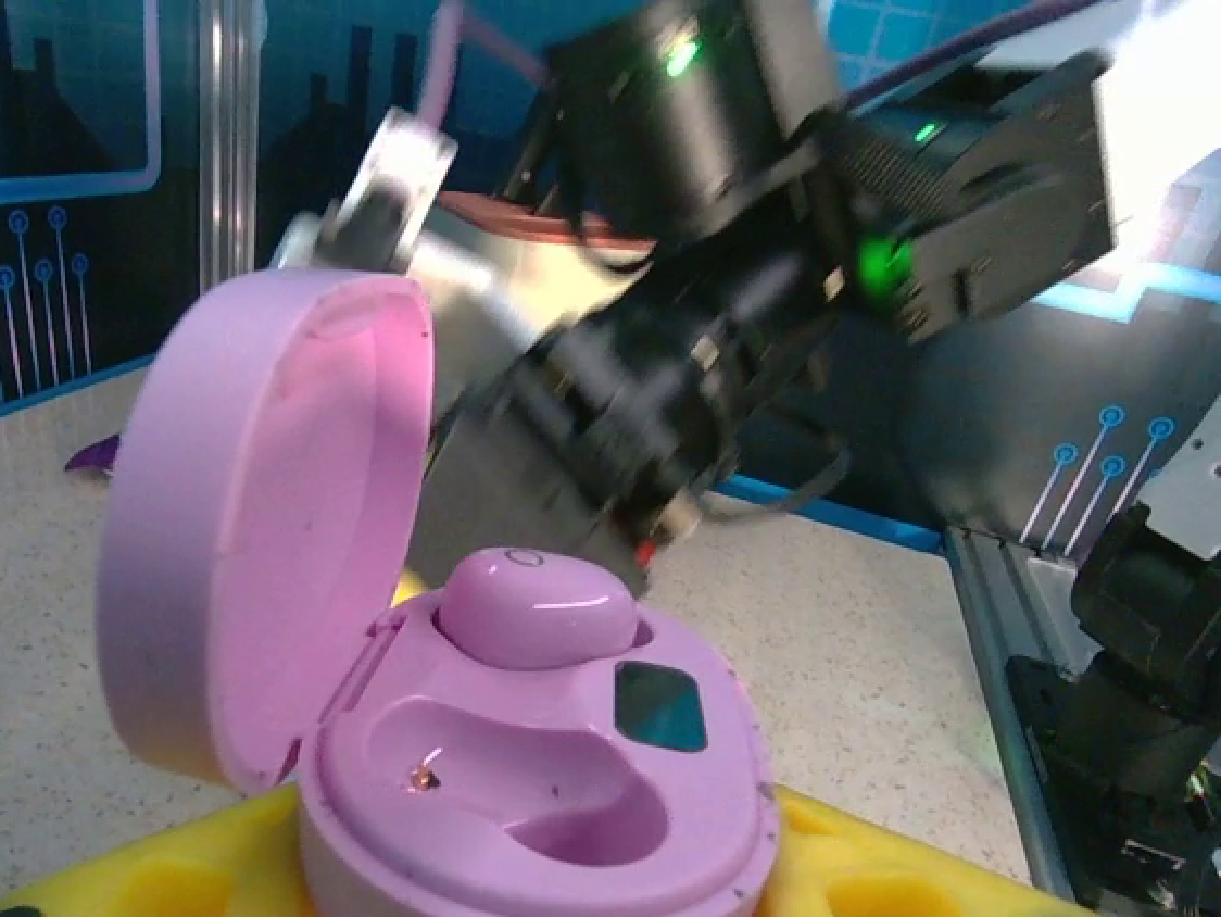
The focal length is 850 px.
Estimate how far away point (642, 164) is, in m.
0.222
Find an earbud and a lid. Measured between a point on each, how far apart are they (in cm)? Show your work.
Earbud: at (518, 609), depth: about 8.1 cm
Lid: at (205, 559), depth: about 4.8 cm
Difference across the image: about 1.9 cm
Depth difference = 8.1 - 4.8 = 3.3 cm
Total distance = sqrt(difference across the image^2 + depth difference^2) = sqrt(1.9^2 + 3.3^2) = 3.8 cm
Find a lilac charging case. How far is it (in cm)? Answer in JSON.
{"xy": [537, 813], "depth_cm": 6.8}
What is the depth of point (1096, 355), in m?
0.649
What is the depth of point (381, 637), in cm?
8.5
